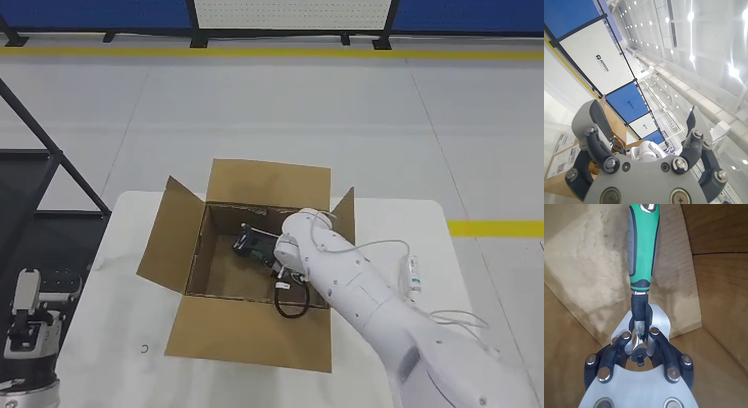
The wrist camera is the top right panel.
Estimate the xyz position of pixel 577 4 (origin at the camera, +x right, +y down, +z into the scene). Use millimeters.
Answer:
(-1220, -1738, 1461)

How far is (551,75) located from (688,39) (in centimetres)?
1046.9

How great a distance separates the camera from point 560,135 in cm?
37.6

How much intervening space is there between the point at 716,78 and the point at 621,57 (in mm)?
8893

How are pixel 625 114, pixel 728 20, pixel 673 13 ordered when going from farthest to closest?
pixel 673 13, pixel 728 20, pixel 625 114

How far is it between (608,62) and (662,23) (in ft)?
35.748

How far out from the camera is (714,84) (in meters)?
8.233

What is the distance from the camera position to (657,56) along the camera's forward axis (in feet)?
43.449

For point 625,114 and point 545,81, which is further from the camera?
point 625,114

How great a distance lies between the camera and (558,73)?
4.738ft

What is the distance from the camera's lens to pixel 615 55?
7.050ft

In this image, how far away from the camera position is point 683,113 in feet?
38.090

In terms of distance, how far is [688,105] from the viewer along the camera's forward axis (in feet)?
33.924

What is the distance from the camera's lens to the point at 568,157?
0.271 metres

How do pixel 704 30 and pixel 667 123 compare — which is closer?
pixel 704 30

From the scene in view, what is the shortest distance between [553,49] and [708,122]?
10681 millimetres

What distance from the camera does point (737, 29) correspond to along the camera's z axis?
4943mm

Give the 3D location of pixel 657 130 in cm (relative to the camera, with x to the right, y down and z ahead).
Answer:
(55.5, 138.9, 450.2)

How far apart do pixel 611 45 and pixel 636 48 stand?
16165 millimetres

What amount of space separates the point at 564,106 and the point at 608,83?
53.00 inches

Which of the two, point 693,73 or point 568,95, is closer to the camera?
point 568,95

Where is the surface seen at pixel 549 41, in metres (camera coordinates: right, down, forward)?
(-1.792, -1.124, 1.539)

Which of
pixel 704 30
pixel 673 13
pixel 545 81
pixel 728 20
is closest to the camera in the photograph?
pixel 545 81
